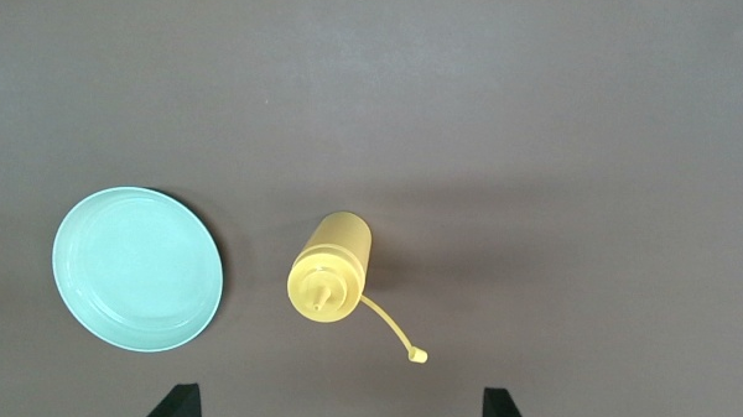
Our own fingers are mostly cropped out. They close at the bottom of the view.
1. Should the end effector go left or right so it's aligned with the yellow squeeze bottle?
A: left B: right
A: left
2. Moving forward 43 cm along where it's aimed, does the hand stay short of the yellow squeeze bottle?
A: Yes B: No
B: No
